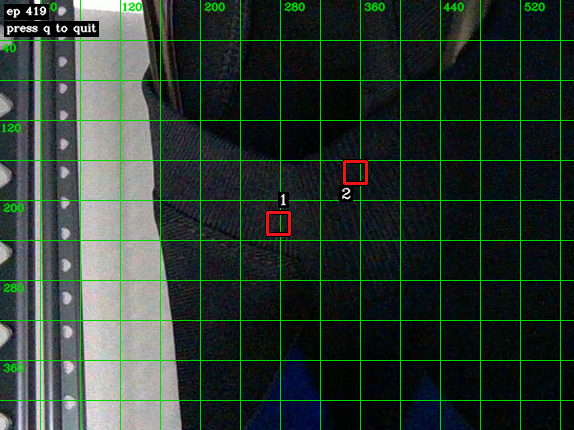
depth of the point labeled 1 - 85mm
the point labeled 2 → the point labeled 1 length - 19mm
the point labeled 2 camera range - 72mm
